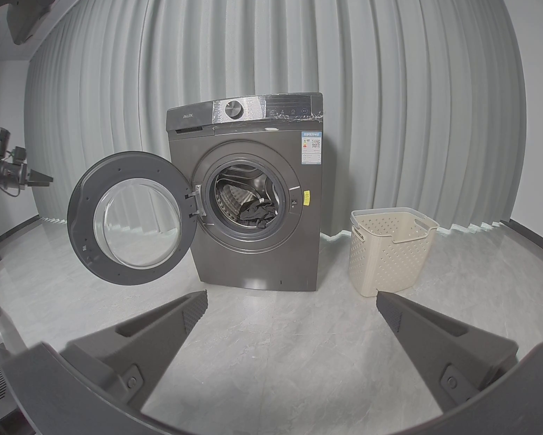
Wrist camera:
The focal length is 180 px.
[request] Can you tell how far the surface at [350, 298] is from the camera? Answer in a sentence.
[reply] Relative to the camera, the surface at [350, 298] sits at a depth of 77.2 cm.
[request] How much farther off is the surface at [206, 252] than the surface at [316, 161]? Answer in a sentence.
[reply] The depth gap between the surface at [316, 161] and the farther surface at [206, 252] is 24.4 cm.
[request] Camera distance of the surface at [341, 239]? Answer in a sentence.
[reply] The z-distance from the camera to the surface at [341, 239] is 126.0 cm.
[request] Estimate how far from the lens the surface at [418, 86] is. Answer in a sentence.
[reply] Seen from the camera, the surface at [418, 86] lies at a depth of 76.6 cm.
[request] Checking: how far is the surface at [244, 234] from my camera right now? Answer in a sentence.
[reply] The surface at [244, 234] has a depth from the camera of 75.5 cm.
